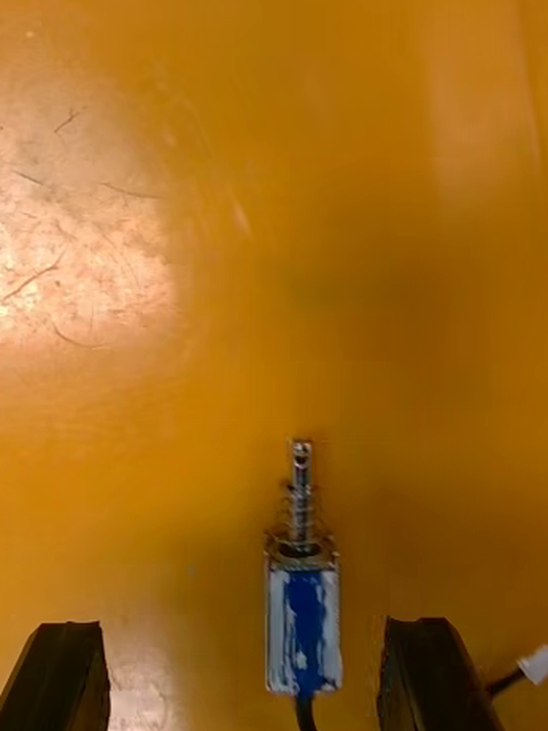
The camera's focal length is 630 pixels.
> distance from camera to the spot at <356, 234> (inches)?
5.1 in
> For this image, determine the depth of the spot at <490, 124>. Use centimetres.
12.9 cm
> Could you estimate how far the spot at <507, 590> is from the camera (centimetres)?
14.9 cm
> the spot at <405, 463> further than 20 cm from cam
no
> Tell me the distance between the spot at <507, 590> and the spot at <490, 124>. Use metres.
0.105 m
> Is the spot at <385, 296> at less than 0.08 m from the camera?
no
